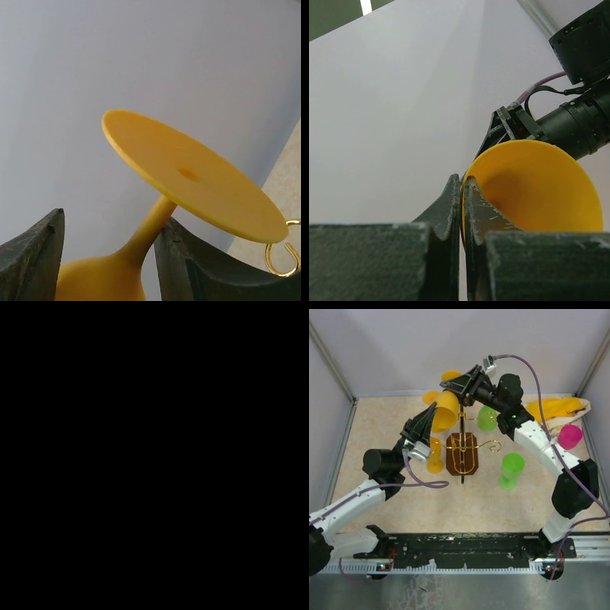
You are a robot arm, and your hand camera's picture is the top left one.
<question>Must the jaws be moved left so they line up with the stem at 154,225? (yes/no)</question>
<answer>No</answer>
